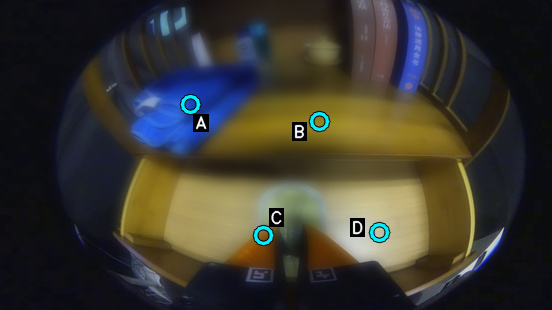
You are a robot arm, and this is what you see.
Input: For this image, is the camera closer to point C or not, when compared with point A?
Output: Yes.
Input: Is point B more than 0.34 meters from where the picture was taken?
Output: No.
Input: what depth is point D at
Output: 0.181 meters.
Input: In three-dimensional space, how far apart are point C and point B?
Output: 0.144 meters.
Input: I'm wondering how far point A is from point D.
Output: 0.324 meters.
